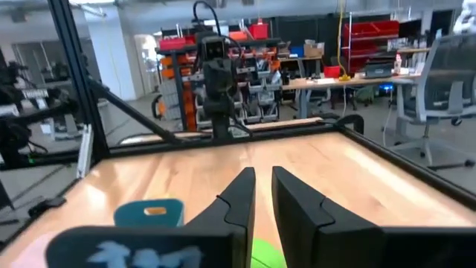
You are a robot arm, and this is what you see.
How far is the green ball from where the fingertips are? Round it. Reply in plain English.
The distance from the fingertips to the green ball is 19 cm.
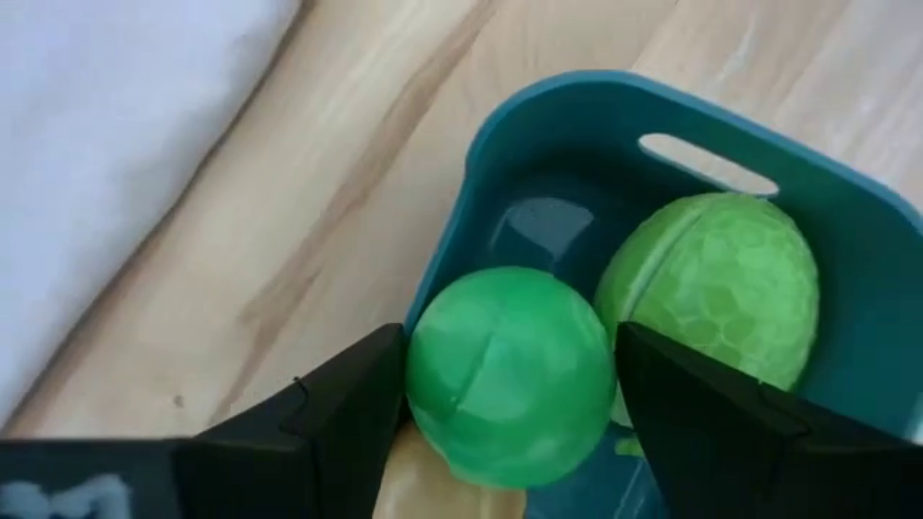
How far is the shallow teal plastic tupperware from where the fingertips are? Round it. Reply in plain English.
The distance from the fingertips to the shallow teal plastic tupperware is 5 cm.
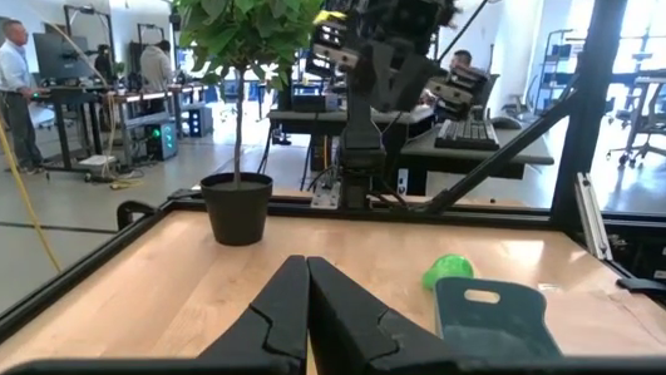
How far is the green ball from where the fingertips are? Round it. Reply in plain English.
The distance from the fingertips to the green ball is 44 cm.
